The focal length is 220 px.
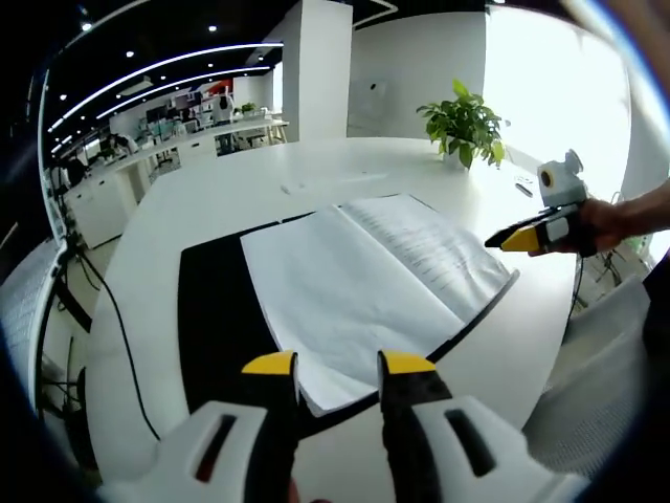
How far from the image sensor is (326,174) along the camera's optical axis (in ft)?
1.929

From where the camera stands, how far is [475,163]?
0.939 m

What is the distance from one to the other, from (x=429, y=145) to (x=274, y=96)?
5.834 meters

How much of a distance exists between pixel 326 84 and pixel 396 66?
1.046 m

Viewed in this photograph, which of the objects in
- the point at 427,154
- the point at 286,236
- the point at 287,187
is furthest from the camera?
the point at 427,154

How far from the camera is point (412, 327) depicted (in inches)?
8.51

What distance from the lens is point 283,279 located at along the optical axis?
272mm

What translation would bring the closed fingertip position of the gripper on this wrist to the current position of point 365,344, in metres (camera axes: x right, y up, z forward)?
(0.024, -0.033, 0.088)

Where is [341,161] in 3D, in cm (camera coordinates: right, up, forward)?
(1.4, 29.8, 69.4)

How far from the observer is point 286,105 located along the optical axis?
249.1 centimetres

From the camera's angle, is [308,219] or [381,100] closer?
[308,219]

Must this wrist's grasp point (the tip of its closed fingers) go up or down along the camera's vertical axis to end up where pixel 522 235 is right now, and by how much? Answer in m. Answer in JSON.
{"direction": "up", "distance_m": 0.078}

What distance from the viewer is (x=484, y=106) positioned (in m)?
0.598

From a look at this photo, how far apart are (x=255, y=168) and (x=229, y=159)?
0.774ft

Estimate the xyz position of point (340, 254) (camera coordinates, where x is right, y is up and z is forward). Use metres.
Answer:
(0.004, -0.004, 0.310)

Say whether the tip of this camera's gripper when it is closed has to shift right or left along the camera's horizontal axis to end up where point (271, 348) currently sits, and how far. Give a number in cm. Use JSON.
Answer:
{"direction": "left", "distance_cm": 6.9}

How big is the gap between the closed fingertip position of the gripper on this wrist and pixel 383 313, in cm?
12.5

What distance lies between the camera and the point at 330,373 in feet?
0.590

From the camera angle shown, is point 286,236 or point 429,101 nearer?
point 286,236

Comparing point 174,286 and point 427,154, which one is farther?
point 427,154

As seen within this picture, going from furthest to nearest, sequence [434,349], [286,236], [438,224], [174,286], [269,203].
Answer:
[269,203] > [438,224] > [286,236] > [174,286] > [434,349]

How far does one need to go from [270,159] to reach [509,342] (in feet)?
2.723

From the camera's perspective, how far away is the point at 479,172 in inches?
31.28

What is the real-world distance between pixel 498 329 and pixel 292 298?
261mm

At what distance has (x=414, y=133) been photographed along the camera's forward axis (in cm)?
248.9

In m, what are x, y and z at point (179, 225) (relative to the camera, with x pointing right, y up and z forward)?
(-0.333, 0.054, 0.376)

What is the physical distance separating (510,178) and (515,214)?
57.7 cm
